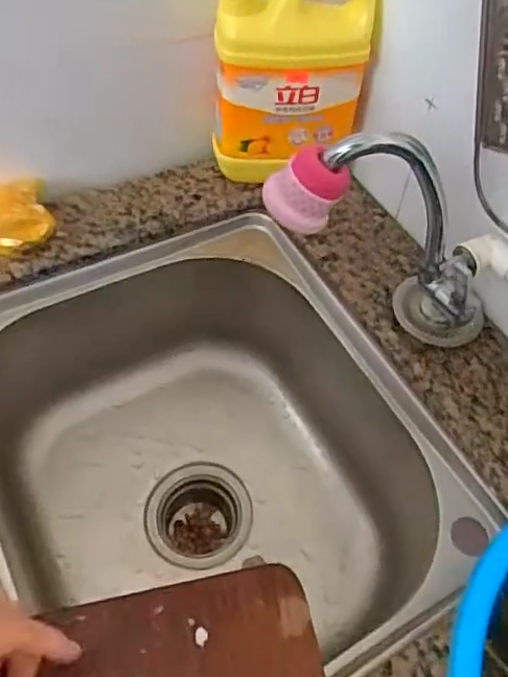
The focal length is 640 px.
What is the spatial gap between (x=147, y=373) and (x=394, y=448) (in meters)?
0.308

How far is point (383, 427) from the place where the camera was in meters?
0.780

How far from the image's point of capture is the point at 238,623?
421mm

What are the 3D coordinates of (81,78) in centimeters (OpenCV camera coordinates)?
(-14.0, -21.0, 51.2)

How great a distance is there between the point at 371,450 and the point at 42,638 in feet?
1.626

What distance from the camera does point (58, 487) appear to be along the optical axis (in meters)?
0.693

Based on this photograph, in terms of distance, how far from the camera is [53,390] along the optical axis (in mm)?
699

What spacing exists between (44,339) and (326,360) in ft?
1.022

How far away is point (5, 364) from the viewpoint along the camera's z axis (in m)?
0.654

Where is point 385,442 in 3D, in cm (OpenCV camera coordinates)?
(16.0, 12.5, 78.5)

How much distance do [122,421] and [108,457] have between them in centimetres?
4.9

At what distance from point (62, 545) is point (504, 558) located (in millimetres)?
458

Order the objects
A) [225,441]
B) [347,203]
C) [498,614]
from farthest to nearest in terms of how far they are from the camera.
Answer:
[225,441] → [347,203] → [498,614]

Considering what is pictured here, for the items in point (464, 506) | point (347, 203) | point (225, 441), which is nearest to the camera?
point (464, 506)

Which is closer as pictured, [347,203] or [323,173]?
[323,173]

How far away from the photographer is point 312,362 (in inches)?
30.02

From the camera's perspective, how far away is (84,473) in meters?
0.702

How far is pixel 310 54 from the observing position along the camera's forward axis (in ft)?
1.811

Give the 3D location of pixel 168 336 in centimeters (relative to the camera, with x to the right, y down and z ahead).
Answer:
(-9.4, -0.3, 72.6)

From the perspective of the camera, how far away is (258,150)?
0.644 m

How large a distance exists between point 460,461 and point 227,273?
31.0cm

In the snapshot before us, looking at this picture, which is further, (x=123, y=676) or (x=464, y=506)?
(x=464, y=506)
